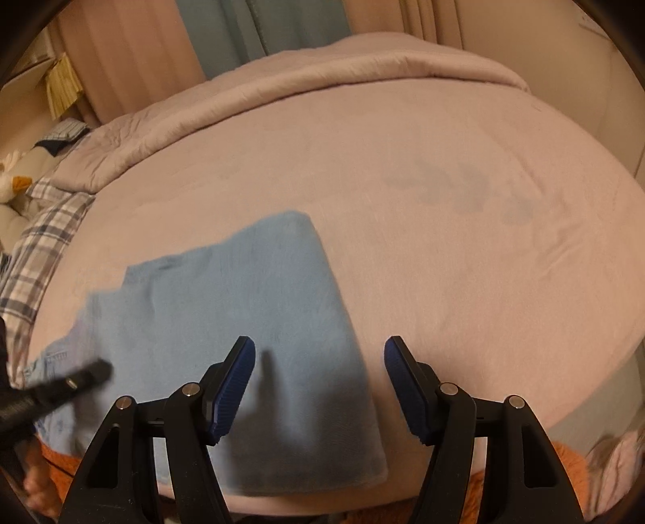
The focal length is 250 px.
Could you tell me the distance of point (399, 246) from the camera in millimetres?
186

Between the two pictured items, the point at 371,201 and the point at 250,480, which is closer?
the point at 250,480

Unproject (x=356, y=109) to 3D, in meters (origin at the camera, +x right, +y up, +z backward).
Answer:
(0.063, 0.317, -0.395)

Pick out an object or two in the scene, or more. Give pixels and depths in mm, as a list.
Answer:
- rolled duvet (323, 77): 480 mm
- folded jeans (262, 290): 180 mm

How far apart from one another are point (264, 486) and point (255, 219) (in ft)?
0.76

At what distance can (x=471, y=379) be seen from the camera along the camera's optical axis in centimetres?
11.9

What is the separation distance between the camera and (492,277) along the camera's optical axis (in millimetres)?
153

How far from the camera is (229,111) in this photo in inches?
20.07

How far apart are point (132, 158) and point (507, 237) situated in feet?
2.94

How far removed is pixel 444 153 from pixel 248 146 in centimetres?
30.9

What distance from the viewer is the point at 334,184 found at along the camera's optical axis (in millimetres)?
254

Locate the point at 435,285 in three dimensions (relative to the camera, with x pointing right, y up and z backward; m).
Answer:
(0.078, -0.006, -0.160)

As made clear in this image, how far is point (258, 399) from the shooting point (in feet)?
0.45

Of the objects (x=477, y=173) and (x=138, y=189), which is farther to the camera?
(x=138, y=189)

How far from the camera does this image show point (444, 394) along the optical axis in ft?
0.23

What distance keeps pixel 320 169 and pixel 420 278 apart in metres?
0.19

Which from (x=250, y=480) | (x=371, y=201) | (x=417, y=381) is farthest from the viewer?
(x=371, y=201)

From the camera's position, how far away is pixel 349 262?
186mm
